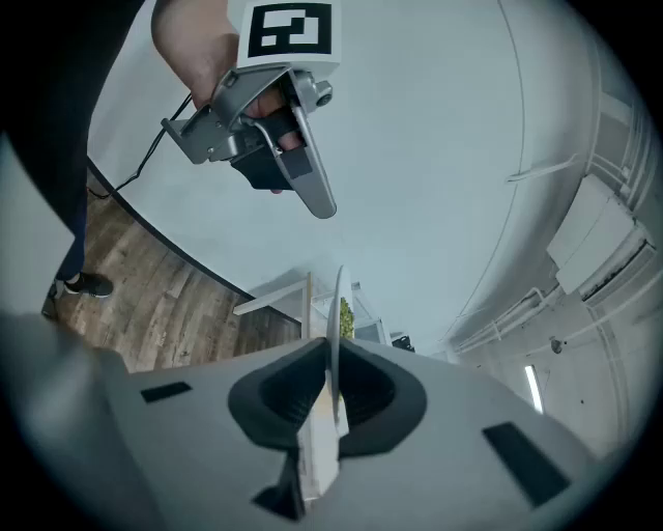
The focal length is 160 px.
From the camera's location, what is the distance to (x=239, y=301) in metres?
1.129

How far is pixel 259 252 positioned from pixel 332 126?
0.722 meters

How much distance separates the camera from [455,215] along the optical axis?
2.446 ft

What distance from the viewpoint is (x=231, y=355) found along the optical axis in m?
0.893

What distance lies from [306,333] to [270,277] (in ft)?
1.753

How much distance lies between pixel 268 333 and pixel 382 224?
127.7 cm

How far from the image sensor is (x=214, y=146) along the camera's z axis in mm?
95

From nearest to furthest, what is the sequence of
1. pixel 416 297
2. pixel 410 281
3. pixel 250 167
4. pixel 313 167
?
pixel 313 167, pixel 250 167, pixel 410 281, pixel 416 297

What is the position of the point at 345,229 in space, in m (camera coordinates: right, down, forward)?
(0.069, -0.172, 0.788)

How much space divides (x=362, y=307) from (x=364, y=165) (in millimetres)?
630

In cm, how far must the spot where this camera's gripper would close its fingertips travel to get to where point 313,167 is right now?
12.8

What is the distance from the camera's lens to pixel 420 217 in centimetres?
75.6

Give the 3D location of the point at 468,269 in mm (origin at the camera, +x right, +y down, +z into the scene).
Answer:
(1242, 54, 1157)

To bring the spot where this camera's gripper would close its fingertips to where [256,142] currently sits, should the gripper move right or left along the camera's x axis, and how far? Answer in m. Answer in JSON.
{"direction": "left", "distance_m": 0.064}

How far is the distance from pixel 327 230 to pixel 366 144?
42.7cm

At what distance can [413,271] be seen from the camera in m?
1.100

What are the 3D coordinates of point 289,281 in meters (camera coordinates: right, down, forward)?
(-0.299, 0.129, 1.076)

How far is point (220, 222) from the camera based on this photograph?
2.241ft

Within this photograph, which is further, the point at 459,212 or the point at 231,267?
the point at 231,267

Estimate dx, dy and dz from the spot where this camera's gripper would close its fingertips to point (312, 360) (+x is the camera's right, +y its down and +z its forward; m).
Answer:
(-0.005, 0.004, -0.023)

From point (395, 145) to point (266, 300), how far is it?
1048mm

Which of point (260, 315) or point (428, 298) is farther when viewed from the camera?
point (428, 298)

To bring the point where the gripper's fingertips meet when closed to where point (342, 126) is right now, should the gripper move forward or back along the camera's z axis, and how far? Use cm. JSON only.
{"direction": "forward", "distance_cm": 34.5}

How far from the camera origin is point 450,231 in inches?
32.87

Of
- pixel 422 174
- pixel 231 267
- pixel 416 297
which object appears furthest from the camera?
pixel 416 297

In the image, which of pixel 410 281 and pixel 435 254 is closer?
pixel 435 254

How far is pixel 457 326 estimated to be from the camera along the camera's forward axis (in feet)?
8.939
